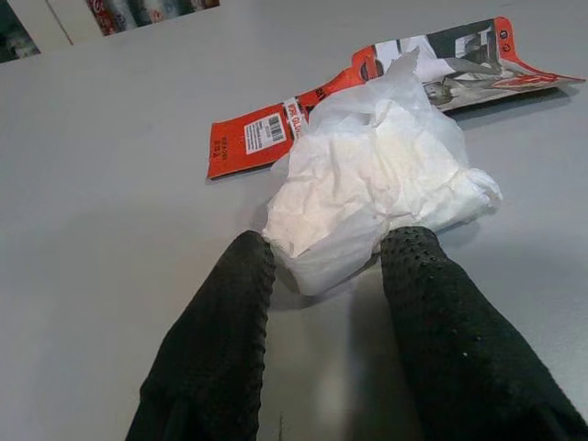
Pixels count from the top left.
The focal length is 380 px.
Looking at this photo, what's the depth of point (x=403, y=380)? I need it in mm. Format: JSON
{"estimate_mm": 83}

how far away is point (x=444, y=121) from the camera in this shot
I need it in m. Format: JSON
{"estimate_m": 0.117}

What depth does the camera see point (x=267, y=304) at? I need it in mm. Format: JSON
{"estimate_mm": 89}

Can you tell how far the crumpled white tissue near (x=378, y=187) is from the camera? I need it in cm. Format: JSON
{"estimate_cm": 10.5}

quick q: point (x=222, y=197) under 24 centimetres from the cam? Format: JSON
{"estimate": true}

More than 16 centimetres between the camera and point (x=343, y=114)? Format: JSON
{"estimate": false}

